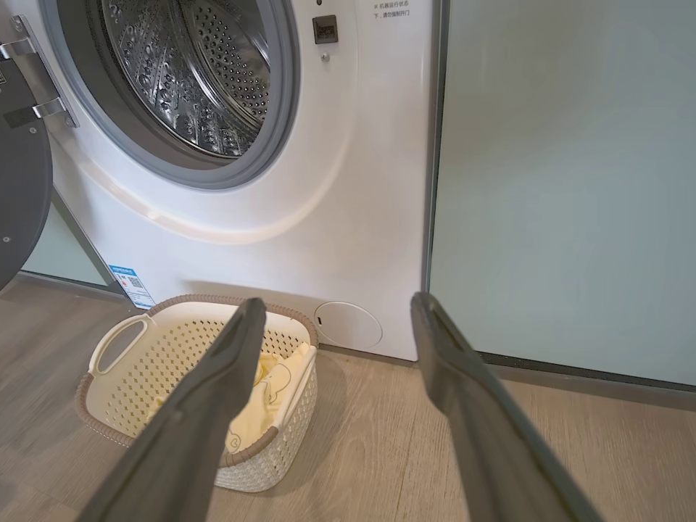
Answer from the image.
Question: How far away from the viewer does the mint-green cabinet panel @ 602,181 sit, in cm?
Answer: 32.4 centimetres, roughly.

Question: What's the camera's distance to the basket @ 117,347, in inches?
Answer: Approximately 19.8 inches.

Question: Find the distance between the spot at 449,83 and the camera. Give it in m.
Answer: About 0.310 metres from the camera.

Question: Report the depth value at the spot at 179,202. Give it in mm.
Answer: Looks like 525 millimetres.

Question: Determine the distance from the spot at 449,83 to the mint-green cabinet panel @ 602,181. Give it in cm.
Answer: Estimated: 16.6 centimetres.

